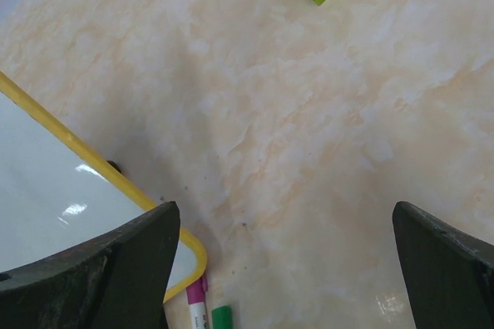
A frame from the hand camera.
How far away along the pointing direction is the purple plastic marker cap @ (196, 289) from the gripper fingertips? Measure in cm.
Approximately 1.0 cm.
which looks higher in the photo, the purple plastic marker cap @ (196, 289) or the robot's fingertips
In the photo, the robot's fingertips appear higher than the purple plastic marker cap @ (196, 289).
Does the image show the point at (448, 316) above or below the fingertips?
In the image, the point at (448, 316) is below the fingertips.
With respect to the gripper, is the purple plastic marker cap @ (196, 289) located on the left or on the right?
I'd say left.
